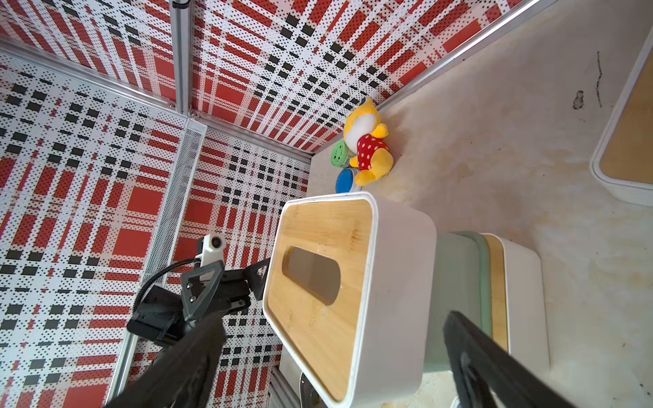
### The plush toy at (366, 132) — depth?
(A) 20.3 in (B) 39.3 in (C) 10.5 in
(A)

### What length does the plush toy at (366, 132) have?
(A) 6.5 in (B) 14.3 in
(A)

